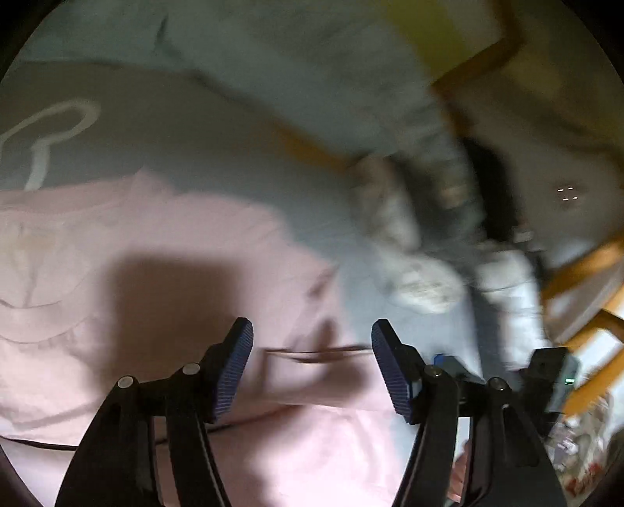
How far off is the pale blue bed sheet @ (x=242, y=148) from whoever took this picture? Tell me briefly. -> Looking through the camera, the pale blue bed sheet @ (x=242, y=148) is about 8.1 in away.
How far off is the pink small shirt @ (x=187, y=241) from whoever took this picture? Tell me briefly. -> Looking through the camera, the pink small shirt @ (x=187, y=241) is about 5.4 in away.
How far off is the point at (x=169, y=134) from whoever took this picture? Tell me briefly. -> Looking through the camera, the point at (x=169, y=134) is about 6.2 in away.
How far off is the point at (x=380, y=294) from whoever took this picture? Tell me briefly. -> Looking through the camera, the point at (x=380, y=294) is about 9.5 in away.
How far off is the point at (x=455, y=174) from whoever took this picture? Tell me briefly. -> Looking through the camera, the point at (x=455, y=174) is about 15.4 in away.
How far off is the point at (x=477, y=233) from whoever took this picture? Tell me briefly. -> Looking through the camera, the point at (x=477, y=233) is about 20.1 in away.
